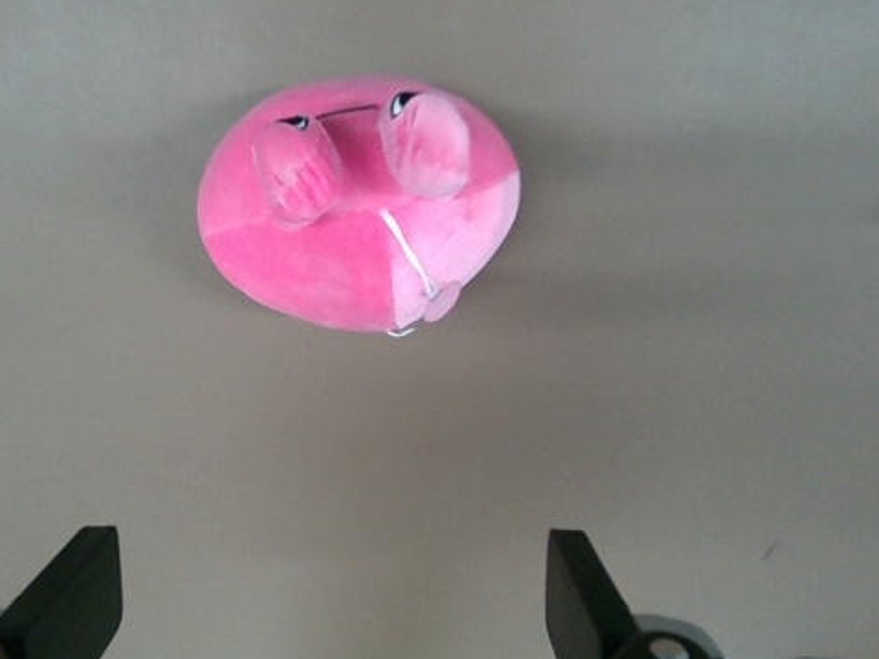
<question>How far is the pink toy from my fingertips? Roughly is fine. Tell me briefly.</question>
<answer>The gap between the jaw tips and the pink toy is about 23 centimetres.</answer>
